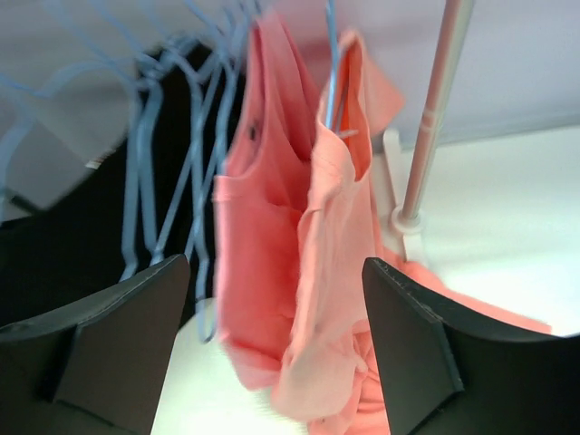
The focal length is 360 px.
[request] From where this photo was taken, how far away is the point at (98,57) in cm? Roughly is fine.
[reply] Roughly 48 cm.
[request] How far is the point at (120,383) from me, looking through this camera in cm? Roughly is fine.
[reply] Roughly 9 cm.
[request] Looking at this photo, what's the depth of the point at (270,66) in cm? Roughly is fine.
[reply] Roughly 38 cm.
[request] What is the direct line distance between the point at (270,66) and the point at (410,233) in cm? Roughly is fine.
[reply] Roughly 34 cm.
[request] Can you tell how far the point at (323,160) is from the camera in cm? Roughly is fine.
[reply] Roughly 26 cm.
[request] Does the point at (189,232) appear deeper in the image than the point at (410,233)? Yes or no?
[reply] No.
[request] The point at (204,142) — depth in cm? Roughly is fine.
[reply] Roughly 44 cm.
